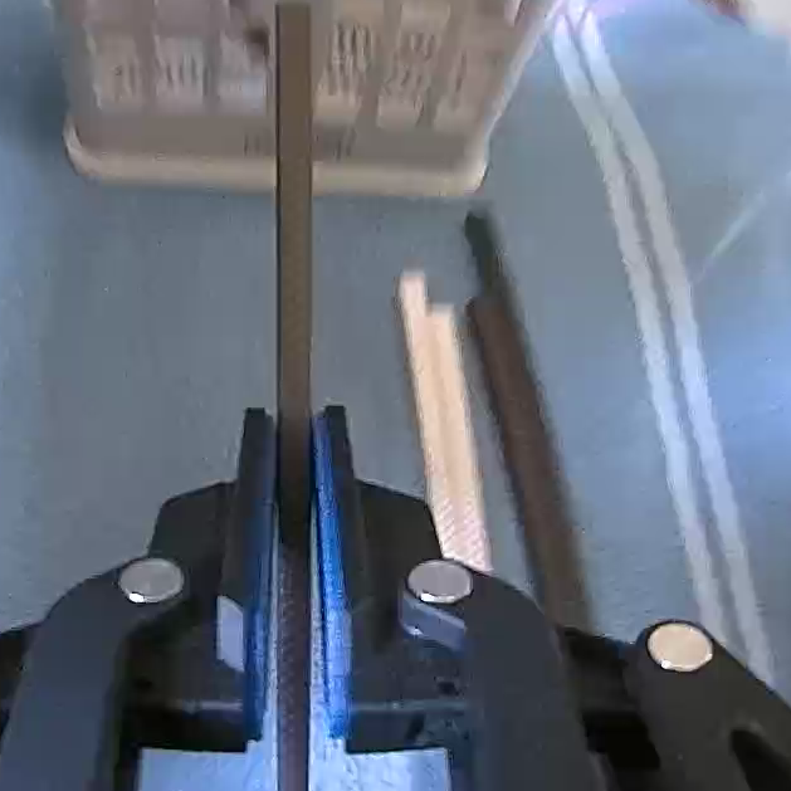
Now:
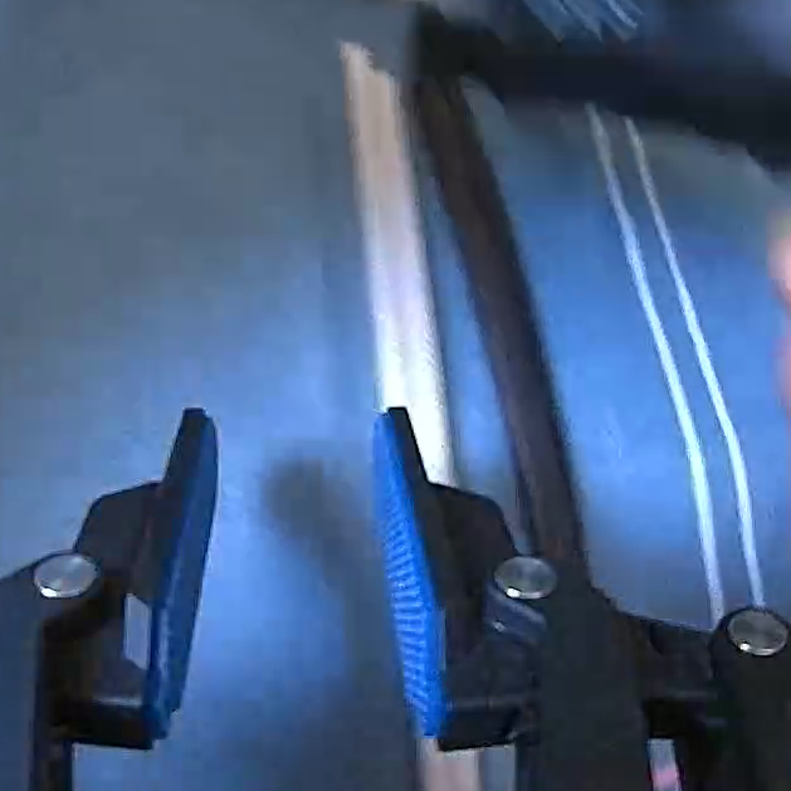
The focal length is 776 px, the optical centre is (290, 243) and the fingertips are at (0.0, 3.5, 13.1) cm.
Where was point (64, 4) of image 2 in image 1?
[111, 241]
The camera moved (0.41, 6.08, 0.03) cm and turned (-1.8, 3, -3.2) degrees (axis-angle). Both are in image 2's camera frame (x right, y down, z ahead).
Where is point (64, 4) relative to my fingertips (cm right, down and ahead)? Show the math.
In image 1: (111, 241)
Lens distortion: too large to triangulate
Depth ~ 21.9 cm
Right of the camera ~ -6.8 cm
Down from the camera ~ -7.2 cm
Offset = (right, down, depth) - fingertips = (-6.8, -7.2, 21.9) - (0.0, 3.5, 13.1) = (-6.8, -10.7, 8.8) cm
Between the fingers? no
